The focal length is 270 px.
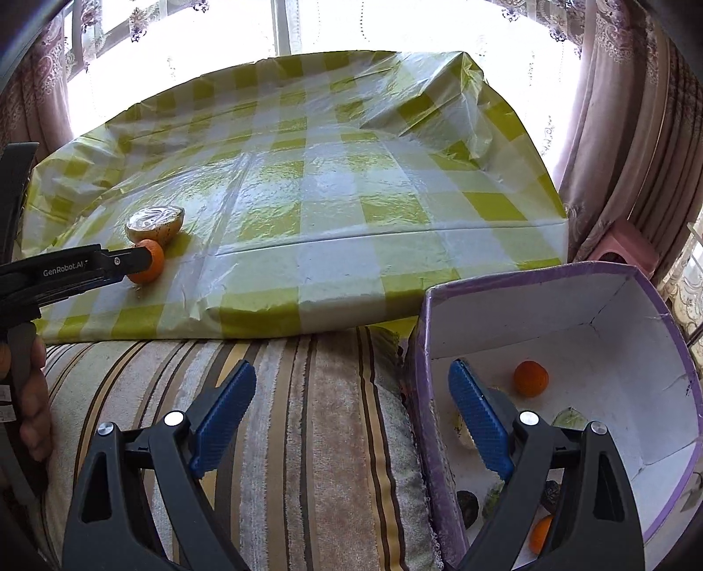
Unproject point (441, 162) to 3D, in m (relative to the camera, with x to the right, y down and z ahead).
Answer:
(0.117, -0.172, 0.317)

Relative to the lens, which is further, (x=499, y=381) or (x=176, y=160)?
(x=176, y=160)

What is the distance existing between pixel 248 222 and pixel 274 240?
0.045 metres

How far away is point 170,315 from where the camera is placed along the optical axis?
0.170m

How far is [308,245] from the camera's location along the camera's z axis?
21.0 centimetres

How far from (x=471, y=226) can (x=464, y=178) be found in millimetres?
104

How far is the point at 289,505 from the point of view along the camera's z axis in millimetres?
89

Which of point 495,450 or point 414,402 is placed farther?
point 414,402

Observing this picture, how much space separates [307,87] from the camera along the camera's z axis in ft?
1.573

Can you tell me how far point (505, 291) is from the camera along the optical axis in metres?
0.185

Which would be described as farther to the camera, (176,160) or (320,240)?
(176,160)

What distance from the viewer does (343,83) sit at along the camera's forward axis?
1.517ft

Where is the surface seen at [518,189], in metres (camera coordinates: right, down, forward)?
(0.198, -0.123, 0.265)

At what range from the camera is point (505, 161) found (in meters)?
0.267

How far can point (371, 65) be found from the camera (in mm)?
464

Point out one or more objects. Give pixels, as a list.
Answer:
- box [615,308]

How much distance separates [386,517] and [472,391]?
0.252 ft

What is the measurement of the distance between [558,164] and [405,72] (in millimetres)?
784
